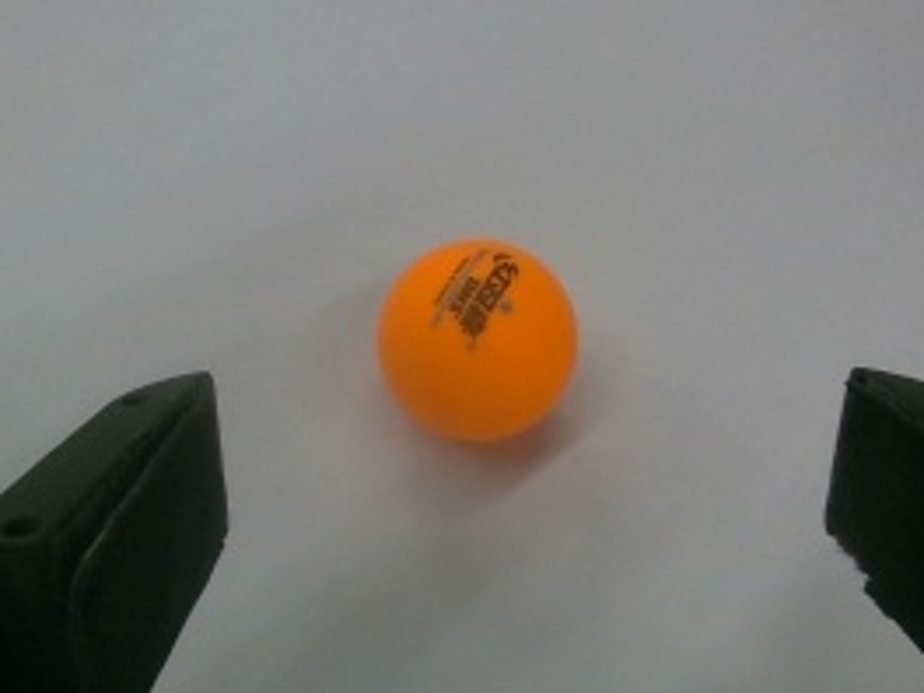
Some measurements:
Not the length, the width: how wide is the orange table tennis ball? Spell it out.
Four centimetres
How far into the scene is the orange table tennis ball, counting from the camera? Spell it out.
Thirteen centimetres
